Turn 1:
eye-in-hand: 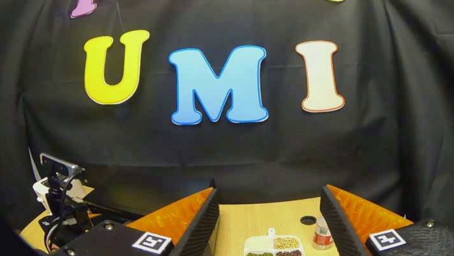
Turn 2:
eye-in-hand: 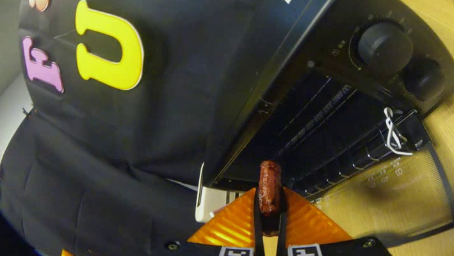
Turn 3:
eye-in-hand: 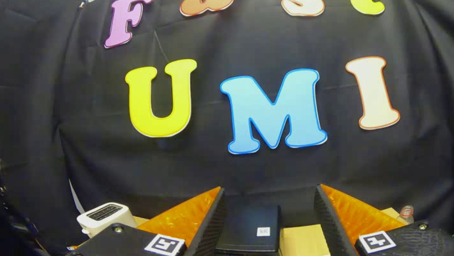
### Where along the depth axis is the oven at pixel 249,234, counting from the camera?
16.3 inches

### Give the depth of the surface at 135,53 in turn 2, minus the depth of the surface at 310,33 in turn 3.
-4.2 inches

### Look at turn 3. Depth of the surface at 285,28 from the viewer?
25.0 inches

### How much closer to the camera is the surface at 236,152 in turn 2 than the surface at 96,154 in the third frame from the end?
19.9 inches

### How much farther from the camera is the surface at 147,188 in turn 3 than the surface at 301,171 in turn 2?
18.4 inches

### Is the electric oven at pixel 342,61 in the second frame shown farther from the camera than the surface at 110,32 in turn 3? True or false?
false

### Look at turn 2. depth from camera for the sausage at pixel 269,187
4.6 inches

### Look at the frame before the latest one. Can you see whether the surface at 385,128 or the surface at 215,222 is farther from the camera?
the surface at 385,128

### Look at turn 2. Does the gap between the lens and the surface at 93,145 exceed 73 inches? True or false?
false

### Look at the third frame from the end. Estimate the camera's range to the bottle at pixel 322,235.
15.8 inches

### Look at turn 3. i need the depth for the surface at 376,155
22.4 inches

